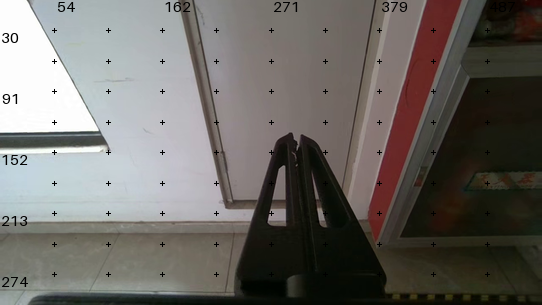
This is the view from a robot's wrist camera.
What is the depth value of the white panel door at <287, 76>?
Roughly 897 mm.
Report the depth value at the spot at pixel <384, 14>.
Roughly 773 mm.
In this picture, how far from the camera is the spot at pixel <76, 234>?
Roughly 1427 mm.
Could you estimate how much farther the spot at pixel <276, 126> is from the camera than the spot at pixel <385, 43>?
Roughly 230 mm.
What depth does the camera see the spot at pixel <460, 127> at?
Roughly 761 mm.
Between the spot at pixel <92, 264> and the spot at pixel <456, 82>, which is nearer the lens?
The spot at pixel <456, 82>.
